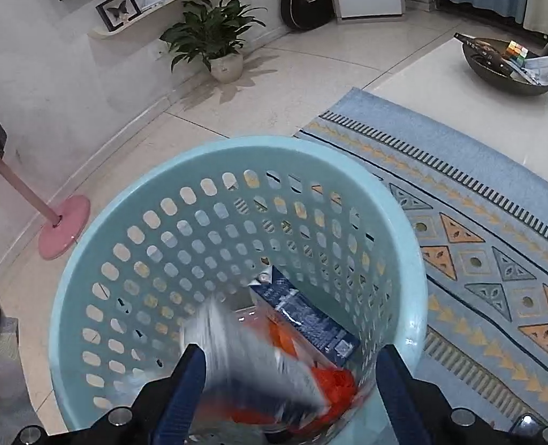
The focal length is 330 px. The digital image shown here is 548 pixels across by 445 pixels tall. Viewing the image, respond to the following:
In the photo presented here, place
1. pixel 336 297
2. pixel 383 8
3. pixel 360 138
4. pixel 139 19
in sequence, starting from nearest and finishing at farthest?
1. pixel 336 297
2. pixel 360 138
3. pixel 139 19
4. pixel 383 8

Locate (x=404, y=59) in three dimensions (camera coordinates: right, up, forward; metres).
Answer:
(0.663, 0.892, 1.504)

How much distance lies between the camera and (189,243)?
1.061 ft

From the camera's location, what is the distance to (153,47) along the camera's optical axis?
1.485 metres

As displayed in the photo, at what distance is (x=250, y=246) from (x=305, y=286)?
0.074 metres

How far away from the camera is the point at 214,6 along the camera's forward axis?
61.70 inches

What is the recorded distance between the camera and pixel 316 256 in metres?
0.311

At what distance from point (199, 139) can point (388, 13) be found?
5.248ft

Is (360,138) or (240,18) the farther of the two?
(240,18)

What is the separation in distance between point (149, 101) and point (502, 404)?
1.872 m

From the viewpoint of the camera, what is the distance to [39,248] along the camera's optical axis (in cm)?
130.7

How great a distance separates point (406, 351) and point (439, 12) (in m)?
2.700

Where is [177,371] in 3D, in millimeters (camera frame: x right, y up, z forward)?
(-31, -46, 93)

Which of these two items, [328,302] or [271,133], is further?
[271,133]

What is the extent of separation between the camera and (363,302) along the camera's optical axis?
0.262 metres

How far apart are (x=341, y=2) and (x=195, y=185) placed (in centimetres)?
220.8

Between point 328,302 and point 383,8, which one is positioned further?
point 383,8

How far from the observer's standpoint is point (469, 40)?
2.073ft

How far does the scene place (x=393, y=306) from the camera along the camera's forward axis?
16.6 cm

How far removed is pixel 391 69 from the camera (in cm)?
146.0

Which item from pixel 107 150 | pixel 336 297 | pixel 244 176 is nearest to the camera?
pixel 244 176

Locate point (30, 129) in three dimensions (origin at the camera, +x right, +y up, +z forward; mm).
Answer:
(-1167, 496, 1223)

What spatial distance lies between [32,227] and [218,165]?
5.496 feet
